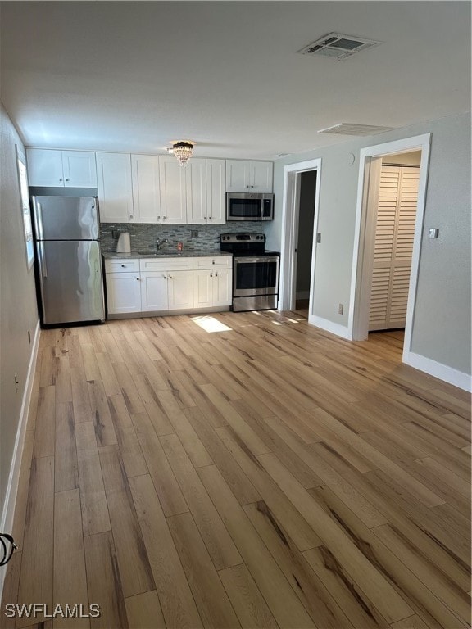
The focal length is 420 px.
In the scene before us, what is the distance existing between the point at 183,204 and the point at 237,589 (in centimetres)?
534

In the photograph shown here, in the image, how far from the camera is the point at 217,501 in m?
2.17

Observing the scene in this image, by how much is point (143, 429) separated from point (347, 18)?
8.41 ft

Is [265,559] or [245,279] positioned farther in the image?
[245,279]

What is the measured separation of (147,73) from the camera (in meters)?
2.50

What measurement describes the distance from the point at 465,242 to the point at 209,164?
3.93m

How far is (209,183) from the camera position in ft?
20.6

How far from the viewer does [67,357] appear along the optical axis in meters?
4.30

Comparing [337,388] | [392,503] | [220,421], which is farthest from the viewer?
[337,388]

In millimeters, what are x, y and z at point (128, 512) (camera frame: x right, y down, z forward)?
(-532, 978, 2090)

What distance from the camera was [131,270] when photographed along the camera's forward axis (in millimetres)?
5773

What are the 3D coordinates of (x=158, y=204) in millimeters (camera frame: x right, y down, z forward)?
(-1113, -1584, 6078)

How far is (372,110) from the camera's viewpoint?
3.33 metres

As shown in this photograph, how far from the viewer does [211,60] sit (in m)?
2.29

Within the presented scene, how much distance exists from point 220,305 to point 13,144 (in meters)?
3.48

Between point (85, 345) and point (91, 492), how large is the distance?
2712 mm

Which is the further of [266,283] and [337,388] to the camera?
[266,283]

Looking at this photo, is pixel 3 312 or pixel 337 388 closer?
pixel 3 312

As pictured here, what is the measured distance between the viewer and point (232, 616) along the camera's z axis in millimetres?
1562

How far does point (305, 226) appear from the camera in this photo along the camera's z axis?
701 centimetres

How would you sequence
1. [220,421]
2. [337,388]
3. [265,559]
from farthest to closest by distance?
[337,388], [220,421], [265,559]

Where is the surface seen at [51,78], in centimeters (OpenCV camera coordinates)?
(-114, -146, 261)

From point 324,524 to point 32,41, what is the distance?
9.02ft
